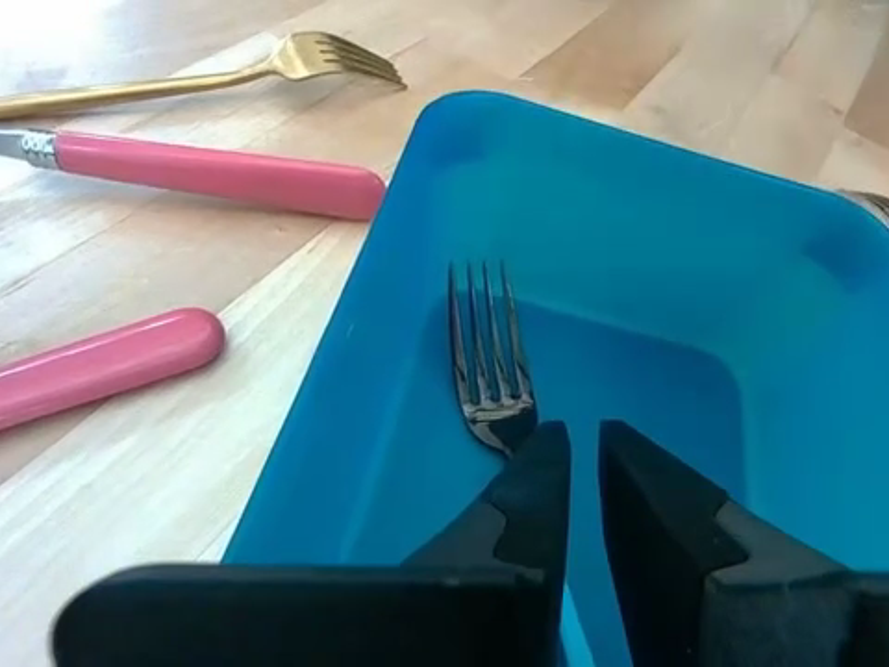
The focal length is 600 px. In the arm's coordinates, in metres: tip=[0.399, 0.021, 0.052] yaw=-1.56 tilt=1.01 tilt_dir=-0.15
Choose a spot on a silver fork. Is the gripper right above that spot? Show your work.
Silver fork: at (486, 352)
Going straight down, the gripper lands at: (509, 546)
Offset right in the image: about -0.009 m
Offset up in the image: about 0.055 m
Image right, in the arm's axes = (cos(yaw), sin(yaw)) = (cos(-1.56), sin(-1.56)) = (0.011, -1.000)
Image up, in the arm's axes = (-sin(yaw), cos(yaw)) = (1.000, 0.011)
Move = offset right * image right + offset up * image up = -0.009 * (0.011, -1.000) + 0.055 * (1.000, 0.011) = (0.055, 0.010) m
New position = tip + move = (0.399, 0.021) + (0.055, 0.010) = (0.454, 0.031) m
Length of the move = sqrt(0.055^2 + 0.010^2) = 0.056 m
Lined up (within 0.02 m)? 0.056 >= 0.02, so no
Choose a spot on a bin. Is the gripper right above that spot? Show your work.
Bin: at (667, 243)
Going straight down, the gripper lands at: (509, 546)
Offset right in the image: about 0.039 m
Offset up in the image: about 0.081 m
Image right, in the arm's axes = (cos(yaw), sin(yaw)) = (cos(-1.56), sin(-1.56)) = (0.011, -1.000)
Image up, in the arm's axes = (-sin(yaw), cos(yaw)) = (1.000, 0.011)
Move = offset right * image right + offset up * image up = 0.039 * (0.011, -1.000) + 0.081 * (1.000, 0.011) = (0.081, -0.038) m
New position = tip + move = (0.399, 0.021) + (0.081, -0.038) = (0.480, -0.017) m
Length of the move = sqrt(0.081^2 + (-0.038)^2) = 0.089 m
Lined up (within 0.02 m)? 0.089 >= 0.02, so no
